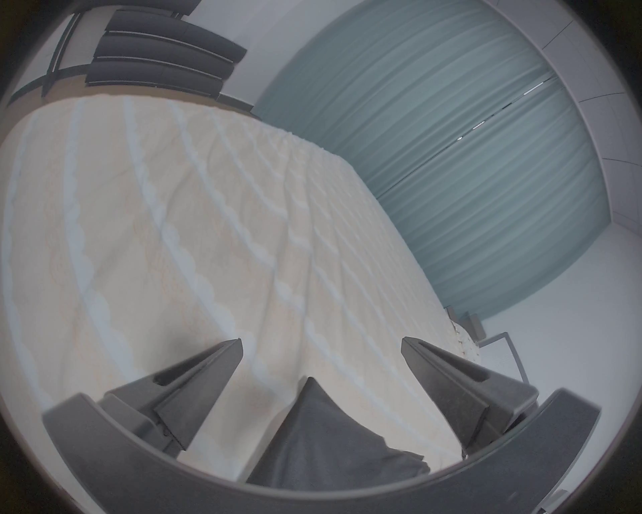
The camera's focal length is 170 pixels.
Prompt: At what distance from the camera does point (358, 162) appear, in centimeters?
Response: 135.5

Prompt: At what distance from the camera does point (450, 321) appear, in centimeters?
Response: 115.6

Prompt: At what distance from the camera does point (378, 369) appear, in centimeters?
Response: 23.7

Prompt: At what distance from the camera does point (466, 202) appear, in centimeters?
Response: 111.9

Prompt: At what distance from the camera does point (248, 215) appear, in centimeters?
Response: 19.5

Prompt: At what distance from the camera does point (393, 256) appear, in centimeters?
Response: 64.4

